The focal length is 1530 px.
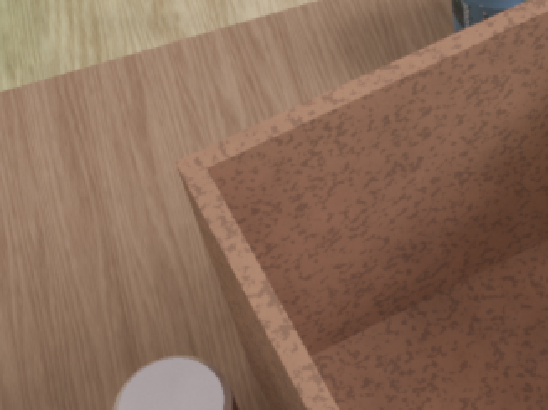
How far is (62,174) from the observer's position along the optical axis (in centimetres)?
110.2

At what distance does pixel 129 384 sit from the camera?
0.847m

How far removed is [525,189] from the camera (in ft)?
3.089

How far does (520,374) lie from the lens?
37.09 inches

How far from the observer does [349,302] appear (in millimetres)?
949
